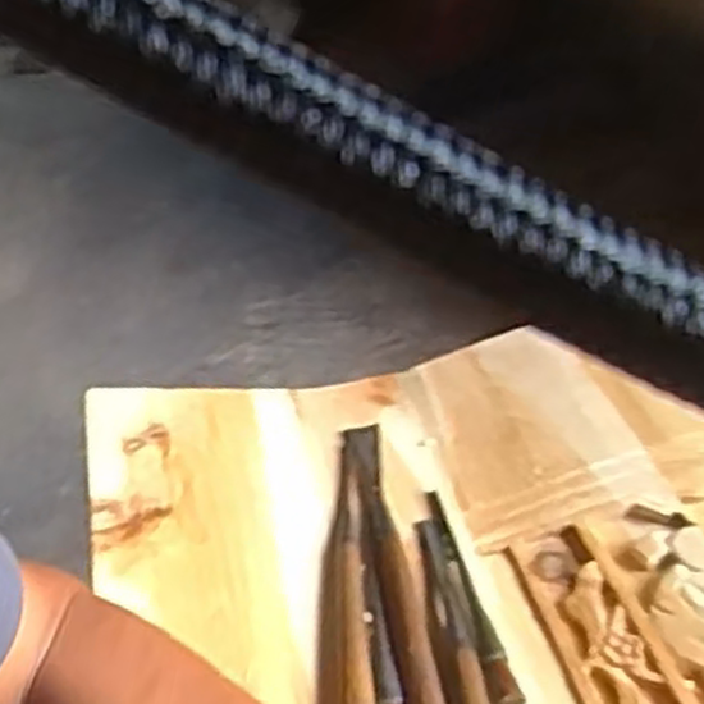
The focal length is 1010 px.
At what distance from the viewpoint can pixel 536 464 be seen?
576 millimetres

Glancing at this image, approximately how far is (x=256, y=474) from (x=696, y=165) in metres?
1.584

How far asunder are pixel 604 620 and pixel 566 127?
1888mm

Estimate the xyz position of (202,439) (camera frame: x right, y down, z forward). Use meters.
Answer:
(-0.091, 0.053, 0.616)

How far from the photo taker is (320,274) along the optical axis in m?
1.709

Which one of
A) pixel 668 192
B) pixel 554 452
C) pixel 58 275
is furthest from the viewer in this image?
pixel 668 192

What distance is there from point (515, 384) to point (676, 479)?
0.123 metres

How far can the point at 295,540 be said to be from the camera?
1.819 feet

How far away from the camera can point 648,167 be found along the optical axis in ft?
6.625

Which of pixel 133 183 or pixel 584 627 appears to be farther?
pixel 133 183

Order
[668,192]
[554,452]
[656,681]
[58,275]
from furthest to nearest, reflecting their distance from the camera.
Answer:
[668,192]
[58,275]
[554,452]
[656,681]

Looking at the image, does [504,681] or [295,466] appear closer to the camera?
[504,681]

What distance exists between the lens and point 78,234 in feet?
6.223

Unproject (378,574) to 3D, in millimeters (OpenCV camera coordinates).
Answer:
(14, 116, 532)

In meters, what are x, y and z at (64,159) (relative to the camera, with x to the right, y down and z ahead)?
(-0.596, -0.399, 2.076)

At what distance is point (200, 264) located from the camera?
1793 millimetres

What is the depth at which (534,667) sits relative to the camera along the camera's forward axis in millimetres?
481

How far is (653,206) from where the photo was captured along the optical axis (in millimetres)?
2021

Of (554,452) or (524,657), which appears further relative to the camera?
(554,452)

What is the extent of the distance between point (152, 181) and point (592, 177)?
0.907 m

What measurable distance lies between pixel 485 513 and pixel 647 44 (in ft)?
5.834

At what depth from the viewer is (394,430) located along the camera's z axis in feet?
2.055

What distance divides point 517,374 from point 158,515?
9.36 inches
